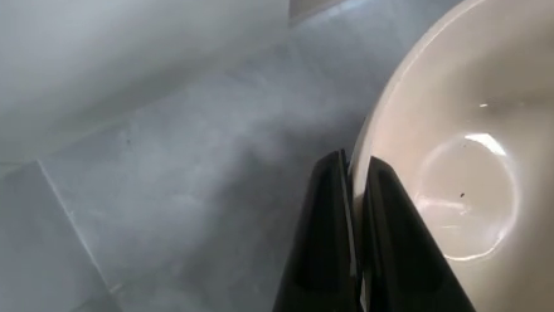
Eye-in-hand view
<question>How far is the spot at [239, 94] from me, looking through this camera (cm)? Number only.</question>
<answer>71.3</answer>
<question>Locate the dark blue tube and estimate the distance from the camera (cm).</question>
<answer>not in this picture</answer>
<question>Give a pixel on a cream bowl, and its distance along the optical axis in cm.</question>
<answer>[552, 145], 14.9 cm</answer>
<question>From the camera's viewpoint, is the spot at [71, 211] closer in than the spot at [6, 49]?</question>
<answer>no</answer>
